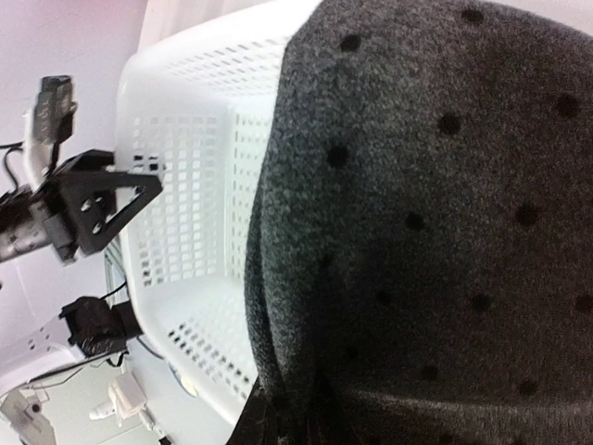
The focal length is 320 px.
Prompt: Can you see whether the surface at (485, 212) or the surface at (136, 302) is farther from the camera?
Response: the surface at (136, 302)

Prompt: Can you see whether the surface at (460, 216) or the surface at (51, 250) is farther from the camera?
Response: the surface at (51, 250)

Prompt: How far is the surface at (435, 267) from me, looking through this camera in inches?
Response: roughly 3.2 inches

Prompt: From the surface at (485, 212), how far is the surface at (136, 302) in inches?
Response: roughly 12.2 inches

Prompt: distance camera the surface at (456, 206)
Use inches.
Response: roughly 3.0 inches

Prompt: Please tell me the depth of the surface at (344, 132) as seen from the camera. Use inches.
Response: roughly 3.3 inches

